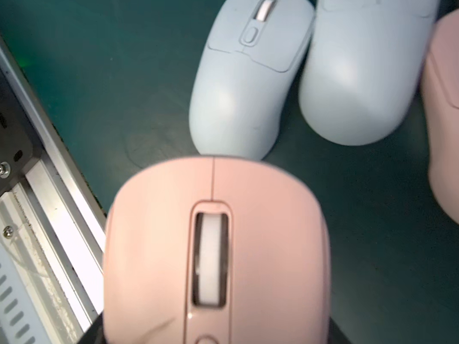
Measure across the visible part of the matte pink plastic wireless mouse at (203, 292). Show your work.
True size ~ 5.9 cm
Edges: (104, 292), (329, 292)
Size in pixels = 329 - 104 = 225 px
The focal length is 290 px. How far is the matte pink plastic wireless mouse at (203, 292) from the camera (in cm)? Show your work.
Distance from the camera = focal length * true size / size in pixels = 290 * 5.9 / 225 = 7.6 cm
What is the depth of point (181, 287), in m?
0.071
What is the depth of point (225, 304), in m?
0.069
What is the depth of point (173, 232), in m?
0.075
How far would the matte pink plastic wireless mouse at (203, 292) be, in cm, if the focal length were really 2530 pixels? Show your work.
Distance from the camera = focal length * true size / size in pixels = 2530 * 5.9 / 225 = 66.3 cm
